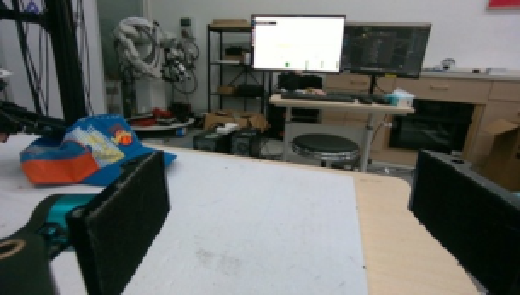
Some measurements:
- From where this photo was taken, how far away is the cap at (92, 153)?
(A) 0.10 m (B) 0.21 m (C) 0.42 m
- C
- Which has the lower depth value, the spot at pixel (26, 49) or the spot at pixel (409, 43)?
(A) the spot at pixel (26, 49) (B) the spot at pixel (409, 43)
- A
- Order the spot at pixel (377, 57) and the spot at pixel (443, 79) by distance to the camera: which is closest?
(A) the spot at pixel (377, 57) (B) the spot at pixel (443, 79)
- A
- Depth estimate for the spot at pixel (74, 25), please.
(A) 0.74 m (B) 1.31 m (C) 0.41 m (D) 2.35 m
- B
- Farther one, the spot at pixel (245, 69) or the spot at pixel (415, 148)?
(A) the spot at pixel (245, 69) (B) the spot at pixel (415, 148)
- A
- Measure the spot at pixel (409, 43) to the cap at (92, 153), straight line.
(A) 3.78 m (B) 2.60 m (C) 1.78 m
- C
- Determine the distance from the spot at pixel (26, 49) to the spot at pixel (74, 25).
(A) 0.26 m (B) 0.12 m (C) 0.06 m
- A
